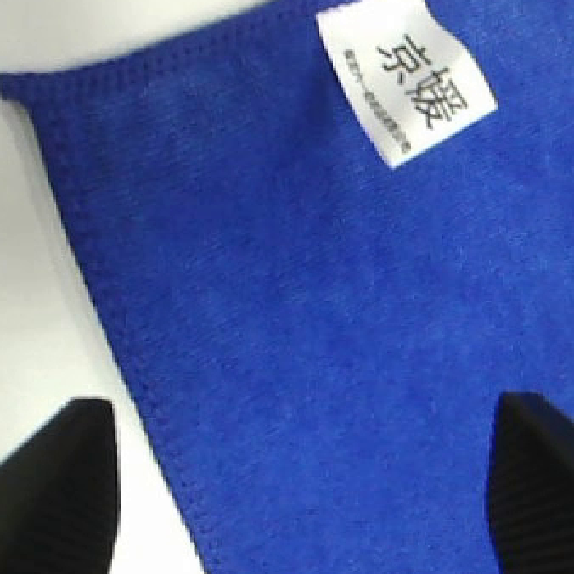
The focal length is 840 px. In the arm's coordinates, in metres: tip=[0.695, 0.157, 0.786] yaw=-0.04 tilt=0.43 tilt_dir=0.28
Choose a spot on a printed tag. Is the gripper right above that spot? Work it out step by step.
Printed tag: pixel (408, 78)
Going straight down, the gripper lands at: (186, 330)
Error right in the picture: about 0.044 m
Error up in the picture: about 0.051 m
Picture right, in the arm's axes = (cos(yaw), sin(yaw)) = (cos(-0.04), sin(-0.04)) = (0.999, -0.040)
Picture up, in the arm's axes = (-sin(yaw), cos(yaw)) = (0.040, 0.999)
Move = error right * picture right + error up * picture up = 0.044 * (0.999, -0.040) + 0.051 * (0.040, 0.999) = (0.046, 0.049) m
Target = tip + move = (0.695, 0.157) + (0.046, 0.049) = (0.741, 0.206) m
Distance to move = sqrt(0.046^2 + 0.049^2) = 0.067 m
Lined up (within 0.02 m)? 0.067 >= 0.02, so no
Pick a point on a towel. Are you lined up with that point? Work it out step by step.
Towel: pixel (493, 308)
Going straight down, the gripper lands at: (186, 330)
Error right in the picture: about 0.077 m
Error up in the picture: about -0.004 m
Picture right, in the arm's axes = (cos(yaw), sin(yaw)) = (cos(-0.04), sin(-0.04)) = (0.999, -0.040)
Picture up, in the arm's axes = (-sin(yaw), cos(yaw)) = (0.040, 0.999)
Move = error right * picture right + error up * picture up = 0.077 * (0.999, -0.040) + (-0.004) * (0.040, 0.999) = (0.077, -0.007) m
Target = tip + move = (0.695, 0.157) + (0.077, -0.007) = (0.772, 0.150) m
Distance to move = sqrt(0.077^2 + (-0.007)^2) = 0.077 m
Lined up (within 0.02 m)? 0.077 >= 0.02, so no
